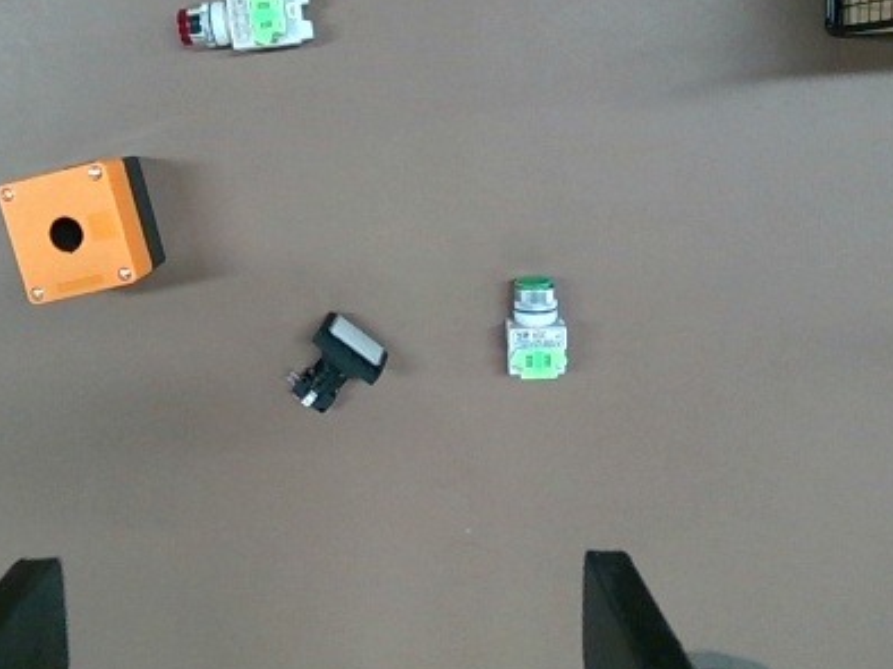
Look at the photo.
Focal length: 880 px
Measured along the approach axis, the fingertips are short of the orange box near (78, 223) by 0.378 metres.
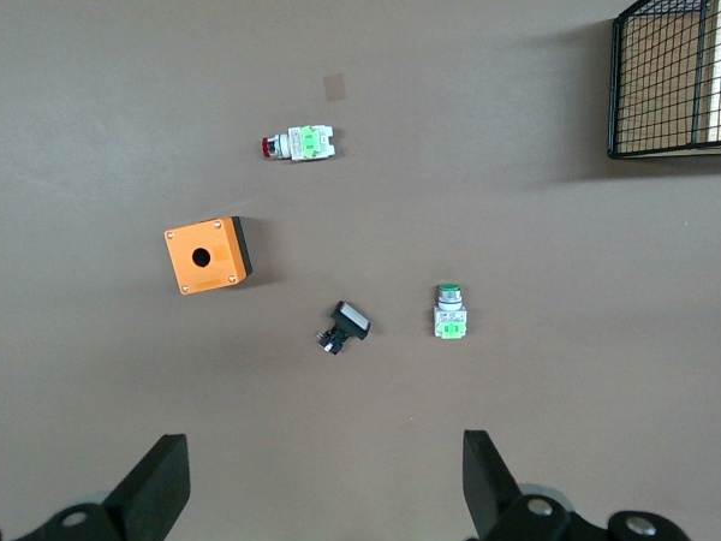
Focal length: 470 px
Measured along the approach axis, the fingertips are short of the orange box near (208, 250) by 0.368 metres.
